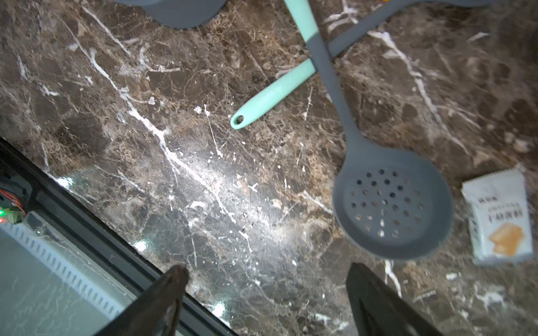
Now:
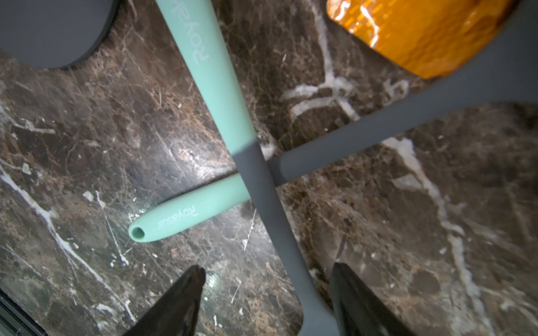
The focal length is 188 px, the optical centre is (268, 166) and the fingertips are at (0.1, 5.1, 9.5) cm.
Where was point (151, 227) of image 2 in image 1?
[249, 111]
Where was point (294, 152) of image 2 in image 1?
[335, 40]
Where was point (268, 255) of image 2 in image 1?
[320, 119]
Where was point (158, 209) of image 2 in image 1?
[253, 97]
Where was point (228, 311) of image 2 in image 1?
[294, 172]
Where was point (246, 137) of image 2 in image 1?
[314, 29]
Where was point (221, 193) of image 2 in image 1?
[297, 73]
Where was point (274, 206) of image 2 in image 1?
[331, 71]
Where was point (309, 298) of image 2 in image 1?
[354, 135]
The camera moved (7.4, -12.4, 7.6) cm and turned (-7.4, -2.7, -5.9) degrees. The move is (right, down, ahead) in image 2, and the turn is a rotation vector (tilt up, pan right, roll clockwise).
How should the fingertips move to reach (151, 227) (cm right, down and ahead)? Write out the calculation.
Same point in image 1: (249, 111)
Lens distortion: small
Corrected for the turn = (249, 111) rotated by (7.4, 2.7, 5.9) degrees = (265, 82)
Parallax in y = 82 - 227 = -145 px
Pixels from centre = 82 - 166 = -84 px
Depth = (focal length * move down - pixels from centre * move ahead) / parallax = (188 * (-12.4) - (-84) * 7.6) / (-145) = (-2331.2 - (-638.4)) / (-145) = -1692.8 / (-145) = 11.7 cm
Right of the camera ≈ -7.3 cm
Down from the camera ≈ 3.5 cm
From the fingertips = (right, down, depth) - fingertips = (-7.3, 3.5, 11.7) - (0.1, 5.1, 9.5) = (-7.4, -1.6, 2.2) cm
Between the fingers? no
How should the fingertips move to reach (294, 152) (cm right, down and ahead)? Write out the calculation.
Same point in image 1: (335, 40)
Lens distortion: small, but non-square pixels can throw off triangulation
Depth ≈ 9.0 cm
Right of the camera = (x - centre x) * depth / focal length = (294 - 268) * 9.0 / 188 = 1.2 cm
Down from the camera = (y - centre y) * depth / focal length = (152 - 166) * 9.0 / 188 = -0.7 cm
From the fingertips = (right, down, depth) - fingertips = (1.2, -0.7, 9.0) - (0.1, 5.1, 9.5) = (1.1, -5.8, -0.5) cm
Between the fingers? no
